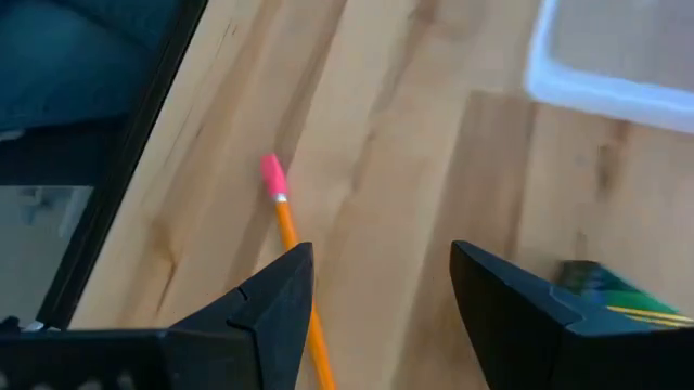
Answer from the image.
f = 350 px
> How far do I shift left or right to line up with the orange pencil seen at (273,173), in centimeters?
Left 5.7 centimeters
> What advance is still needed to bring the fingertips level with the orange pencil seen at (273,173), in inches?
Approximately 4.0 inches
